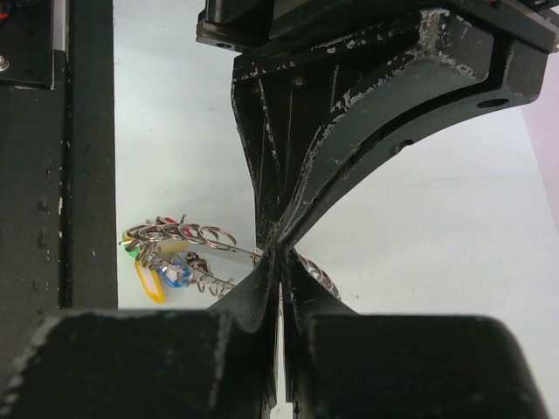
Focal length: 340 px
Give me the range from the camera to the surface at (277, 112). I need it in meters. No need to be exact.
I'd estimate 0.14 m.

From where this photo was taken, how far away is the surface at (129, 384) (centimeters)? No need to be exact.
It's about 3 cm away.

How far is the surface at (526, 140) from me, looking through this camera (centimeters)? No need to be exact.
I'd estimate 63 cm.

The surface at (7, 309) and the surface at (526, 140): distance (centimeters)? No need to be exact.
About 79 cm.

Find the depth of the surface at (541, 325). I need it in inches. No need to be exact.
21 in from the camera.

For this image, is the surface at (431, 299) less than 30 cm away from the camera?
No.

